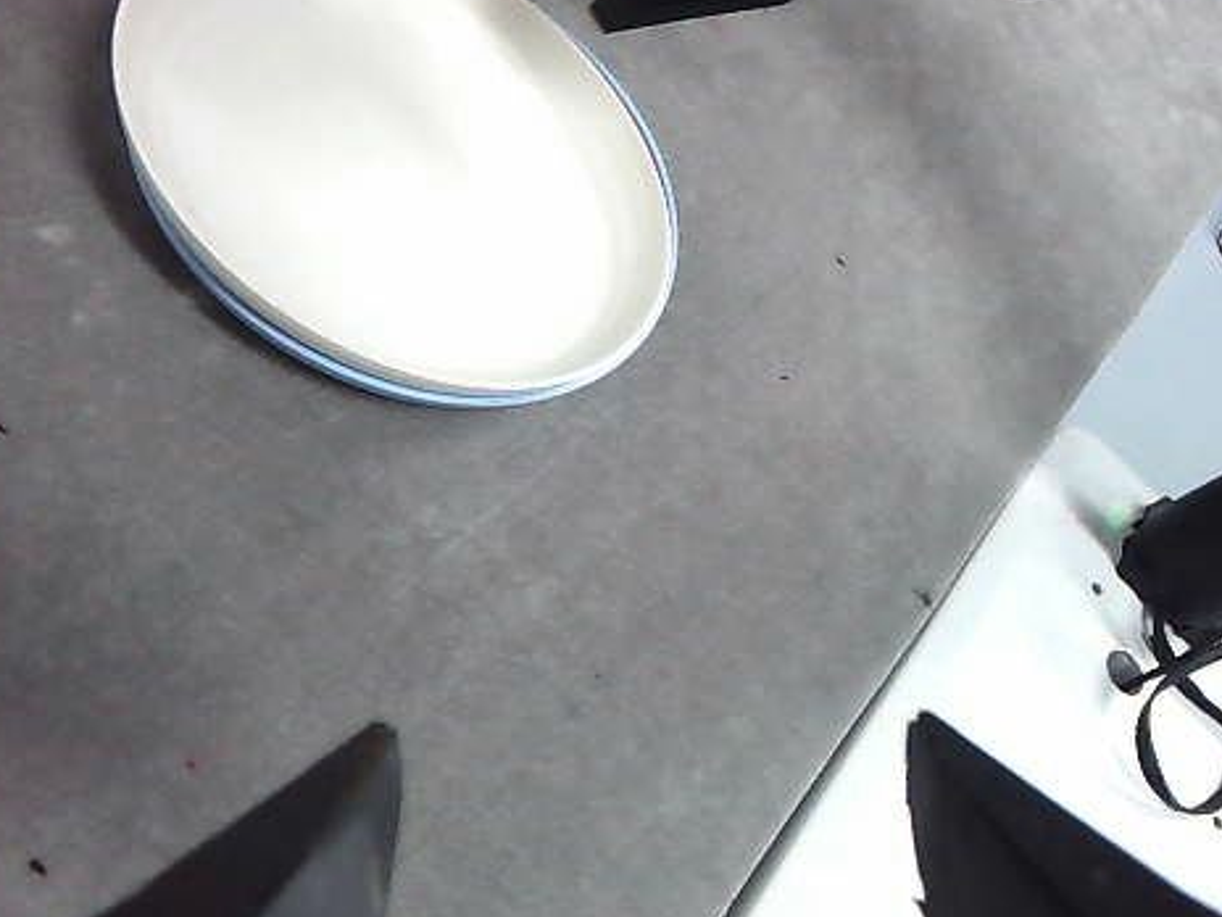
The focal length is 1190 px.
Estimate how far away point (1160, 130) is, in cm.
73.7
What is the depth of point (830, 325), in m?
0.525
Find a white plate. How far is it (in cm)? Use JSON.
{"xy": [412, 175], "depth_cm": 44.6}
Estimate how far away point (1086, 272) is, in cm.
63.4
